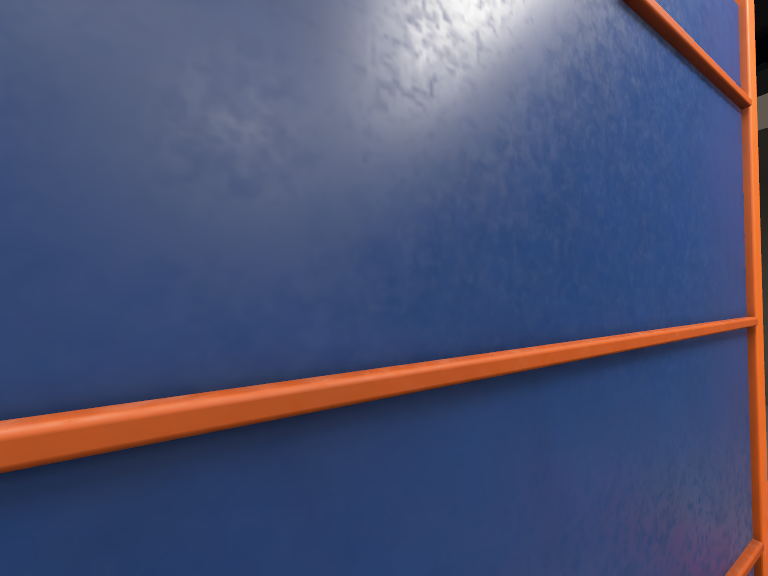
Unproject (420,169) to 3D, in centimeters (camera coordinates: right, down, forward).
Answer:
(6.3, -20.3, 50.3)

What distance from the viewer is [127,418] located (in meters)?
0.29

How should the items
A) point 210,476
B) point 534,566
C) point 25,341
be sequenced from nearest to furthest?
point 25,341 → point 210,476 → point 534,566

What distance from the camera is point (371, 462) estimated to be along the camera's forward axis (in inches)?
17.71

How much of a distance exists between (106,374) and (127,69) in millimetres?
332

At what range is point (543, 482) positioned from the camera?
64.1cm

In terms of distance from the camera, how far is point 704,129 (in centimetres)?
113.4

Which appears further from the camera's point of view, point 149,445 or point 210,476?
point 210,476

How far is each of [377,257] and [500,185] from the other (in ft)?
1.06

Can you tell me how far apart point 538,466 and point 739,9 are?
7.422 ft

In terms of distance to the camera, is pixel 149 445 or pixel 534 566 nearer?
pixel 149 445

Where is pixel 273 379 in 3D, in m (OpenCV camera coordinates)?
(-0.146, 0.121, 0.386)

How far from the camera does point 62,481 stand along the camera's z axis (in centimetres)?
29.2

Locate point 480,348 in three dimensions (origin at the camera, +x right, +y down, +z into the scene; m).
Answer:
(0.185, 0.116, 0.561)

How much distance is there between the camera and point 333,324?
0.43 meters

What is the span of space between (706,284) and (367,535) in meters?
1.47

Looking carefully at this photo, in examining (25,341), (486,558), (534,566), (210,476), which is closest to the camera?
(25,341)

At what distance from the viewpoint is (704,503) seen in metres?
1.07

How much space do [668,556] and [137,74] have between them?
170.1cm

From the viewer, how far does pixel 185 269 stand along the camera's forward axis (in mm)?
343

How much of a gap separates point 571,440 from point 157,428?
2.661 feet

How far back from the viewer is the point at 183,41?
34.6cm

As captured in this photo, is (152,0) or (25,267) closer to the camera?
(25,267)
